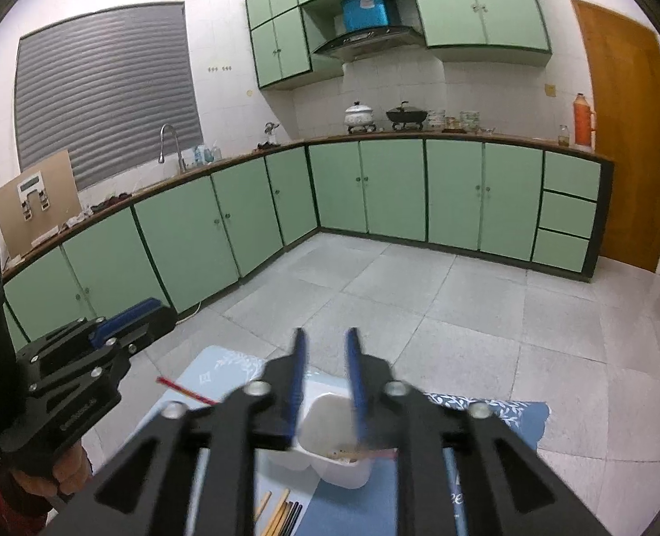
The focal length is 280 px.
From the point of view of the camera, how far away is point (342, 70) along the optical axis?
197.9cm

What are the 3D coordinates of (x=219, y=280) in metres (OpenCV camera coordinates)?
(-0.686, 0.077, 1.613)

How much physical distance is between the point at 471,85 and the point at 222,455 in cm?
226.3

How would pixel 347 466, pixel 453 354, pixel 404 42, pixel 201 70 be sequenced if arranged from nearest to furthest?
1. pixel 347 466
2. pixel 453 354
3. pixel 404 42
4. pixel 201 70

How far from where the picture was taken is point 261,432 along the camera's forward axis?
6.1 cm

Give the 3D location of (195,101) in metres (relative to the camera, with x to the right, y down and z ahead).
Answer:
(-1.053, -1.316, 1.680)

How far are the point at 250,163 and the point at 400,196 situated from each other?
1.015 m

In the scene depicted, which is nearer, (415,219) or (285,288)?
(285,288)

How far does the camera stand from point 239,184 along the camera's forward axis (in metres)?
1.587

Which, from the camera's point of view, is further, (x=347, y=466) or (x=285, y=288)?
(x=285, y=288)

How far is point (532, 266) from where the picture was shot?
1388mm

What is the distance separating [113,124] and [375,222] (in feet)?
6.783

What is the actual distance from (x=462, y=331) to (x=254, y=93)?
247.7cm

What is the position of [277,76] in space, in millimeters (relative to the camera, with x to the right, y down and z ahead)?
(-445, -1650, 1906)

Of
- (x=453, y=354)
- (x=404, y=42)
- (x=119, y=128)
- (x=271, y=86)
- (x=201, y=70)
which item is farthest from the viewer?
(x=271, y=86)

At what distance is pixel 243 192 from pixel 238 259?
43.4 cm

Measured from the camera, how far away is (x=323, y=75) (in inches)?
77.62

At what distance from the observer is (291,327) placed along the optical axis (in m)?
1.338

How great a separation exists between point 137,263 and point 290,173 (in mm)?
1251

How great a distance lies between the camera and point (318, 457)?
0.198m

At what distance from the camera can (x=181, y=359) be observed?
1194 mm

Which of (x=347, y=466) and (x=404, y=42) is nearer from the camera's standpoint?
(x=347, y=466)

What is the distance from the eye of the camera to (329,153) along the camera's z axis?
192.8cm
